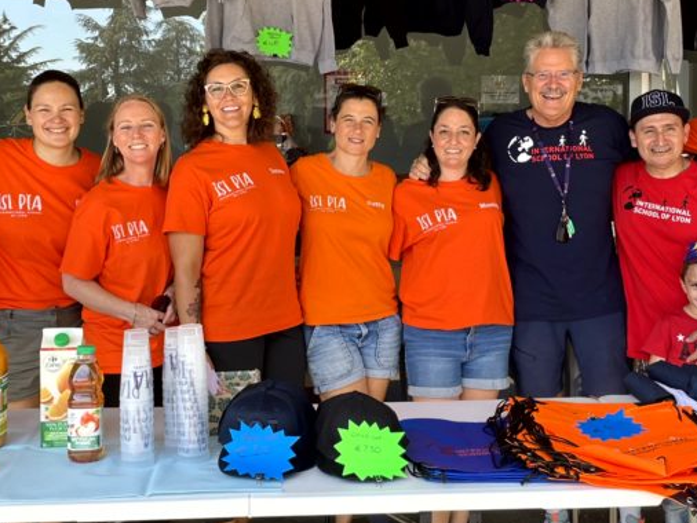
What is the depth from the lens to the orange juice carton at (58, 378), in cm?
237.5
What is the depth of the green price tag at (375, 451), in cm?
217.0
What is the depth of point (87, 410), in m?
2.283
